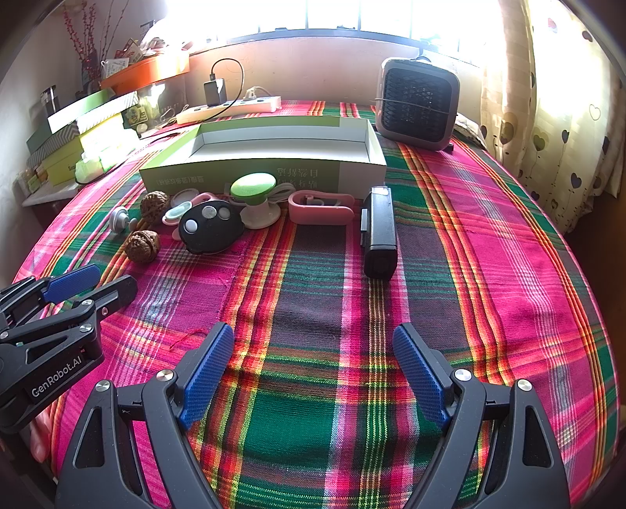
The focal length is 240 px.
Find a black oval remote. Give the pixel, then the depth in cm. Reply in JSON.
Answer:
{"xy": [211, 227], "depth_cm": 15.4}

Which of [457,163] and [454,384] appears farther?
[457,163]

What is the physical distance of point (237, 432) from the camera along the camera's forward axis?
8.5 cm

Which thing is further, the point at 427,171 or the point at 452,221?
the point at 427,171

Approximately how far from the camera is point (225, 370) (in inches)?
4.16

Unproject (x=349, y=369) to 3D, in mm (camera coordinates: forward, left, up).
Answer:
(107, -19, -51)

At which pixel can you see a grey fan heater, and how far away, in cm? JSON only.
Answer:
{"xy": [416, 104], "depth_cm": 25.0}

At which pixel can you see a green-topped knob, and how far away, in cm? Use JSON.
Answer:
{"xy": [254, 187], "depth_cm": 15.9}

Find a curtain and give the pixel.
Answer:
(547, 98)

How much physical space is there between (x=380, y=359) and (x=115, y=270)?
203 mm

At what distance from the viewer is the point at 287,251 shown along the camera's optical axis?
160 millimetres

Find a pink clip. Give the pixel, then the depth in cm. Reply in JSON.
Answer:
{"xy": [321, 207], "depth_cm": 16.4}

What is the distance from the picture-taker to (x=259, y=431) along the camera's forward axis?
0.09 meters

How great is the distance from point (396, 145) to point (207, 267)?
0.29m

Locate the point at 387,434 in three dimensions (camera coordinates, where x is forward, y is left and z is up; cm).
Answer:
(8.3, -3.4, -7.6)

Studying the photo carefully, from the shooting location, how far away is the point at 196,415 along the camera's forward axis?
6.4 cm

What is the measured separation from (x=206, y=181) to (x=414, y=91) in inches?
11.13

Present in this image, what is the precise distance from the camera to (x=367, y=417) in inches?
3.55

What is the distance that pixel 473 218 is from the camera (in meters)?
0.19

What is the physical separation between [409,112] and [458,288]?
258 millimetres

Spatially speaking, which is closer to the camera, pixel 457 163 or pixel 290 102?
pixel 457 163

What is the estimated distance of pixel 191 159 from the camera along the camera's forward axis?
0.27 meters
